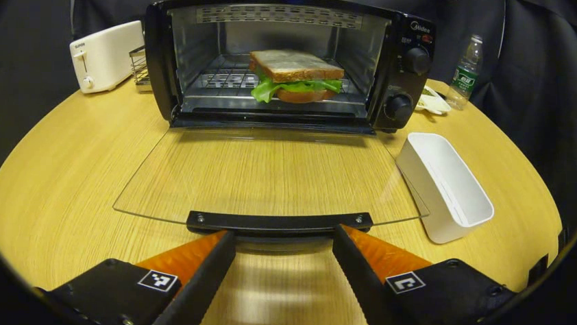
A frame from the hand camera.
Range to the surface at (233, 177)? 8 inches
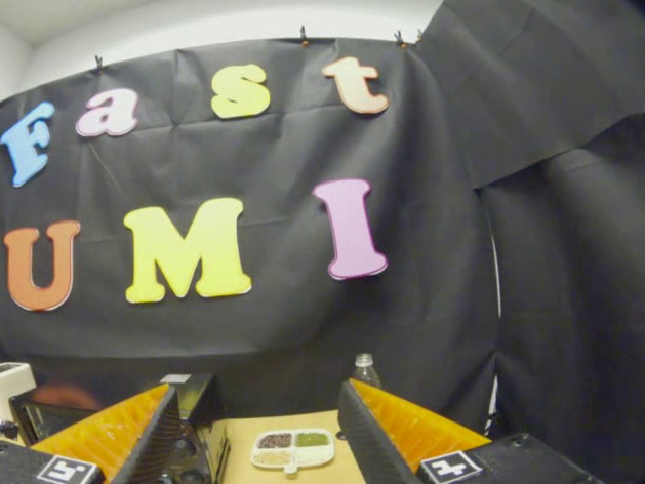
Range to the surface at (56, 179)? 32 inches
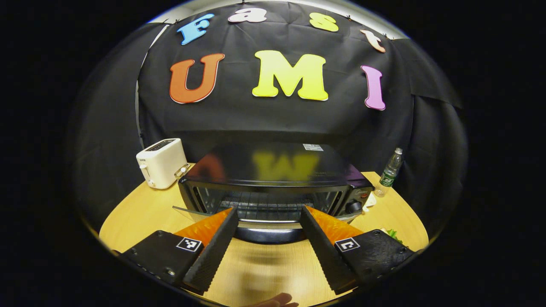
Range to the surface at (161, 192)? 13 inches
